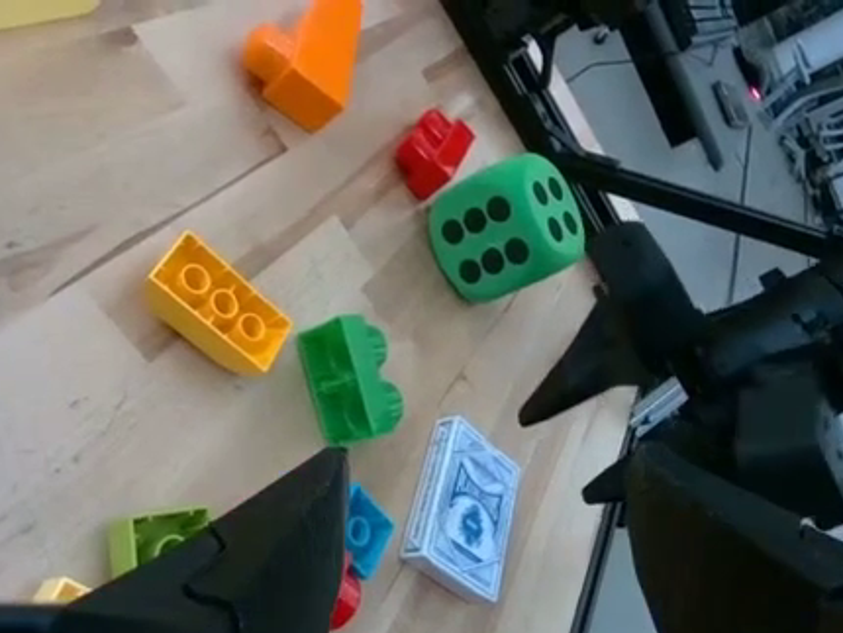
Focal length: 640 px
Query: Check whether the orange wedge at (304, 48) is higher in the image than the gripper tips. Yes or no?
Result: yes
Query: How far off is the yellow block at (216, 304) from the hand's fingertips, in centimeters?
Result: 20.9cm
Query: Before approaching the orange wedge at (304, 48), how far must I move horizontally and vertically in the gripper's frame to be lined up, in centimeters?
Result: 8.0cm left, then 9.8cm up
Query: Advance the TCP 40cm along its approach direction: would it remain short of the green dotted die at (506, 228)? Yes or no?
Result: no
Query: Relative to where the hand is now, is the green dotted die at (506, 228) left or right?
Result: right
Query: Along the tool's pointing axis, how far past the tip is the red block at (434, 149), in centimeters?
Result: 35.6cm
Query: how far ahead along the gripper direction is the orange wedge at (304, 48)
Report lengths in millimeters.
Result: 290mm
